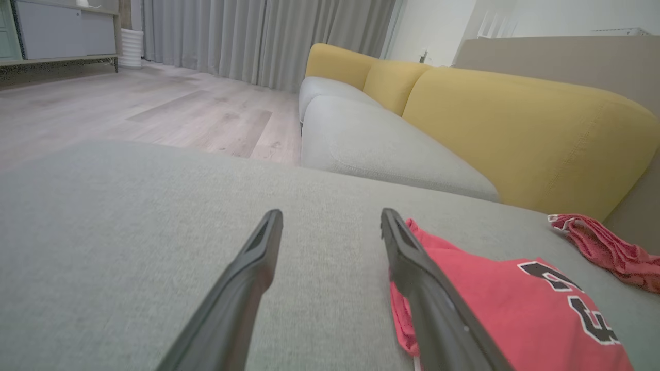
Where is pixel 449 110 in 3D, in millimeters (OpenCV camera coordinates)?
(552, -398, 1148)

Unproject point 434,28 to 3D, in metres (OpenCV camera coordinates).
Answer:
(0.858, -1.378, 2.013)

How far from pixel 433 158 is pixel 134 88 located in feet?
7.61

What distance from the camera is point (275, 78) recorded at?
3405 mm

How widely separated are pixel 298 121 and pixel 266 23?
6.002ft

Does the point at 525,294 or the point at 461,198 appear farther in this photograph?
the point at 461,198

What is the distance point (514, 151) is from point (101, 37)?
9.750 feet

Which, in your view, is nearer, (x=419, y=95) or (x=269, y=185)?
(x=269, y=185)

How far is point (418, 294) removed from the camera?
7.3cm

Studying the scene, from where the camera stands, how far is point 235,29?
10.138 ft

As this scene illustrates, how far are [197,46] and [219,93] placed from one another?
1.27 metres

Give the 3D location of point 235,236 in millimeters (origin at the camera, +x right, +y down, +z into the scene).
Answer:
(-92, 39, 245)

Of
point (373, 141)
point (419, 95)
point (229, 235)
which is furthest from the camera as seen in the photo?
point (419, 95)

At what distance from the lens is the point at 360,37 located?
10.683 feet

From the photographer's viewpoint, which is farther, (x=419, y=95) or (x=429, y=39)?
(x=429, y=39)

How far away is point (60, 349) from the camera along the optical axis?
138 millimetres

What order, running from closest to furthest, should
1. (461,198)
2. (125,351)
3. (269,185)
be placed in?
(125,351), (269,185), (461,198)

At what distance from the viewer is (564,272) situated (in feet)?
1.07

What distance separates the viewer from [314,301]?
204 millimetres

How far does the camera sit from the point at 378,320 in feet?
0.67

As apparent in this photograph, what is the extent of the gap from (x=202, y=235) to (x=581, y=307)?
34.9 cm

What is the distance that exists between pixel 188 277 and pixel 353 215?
0.20 meters

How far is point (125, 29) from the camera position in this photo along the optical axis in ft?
7.60
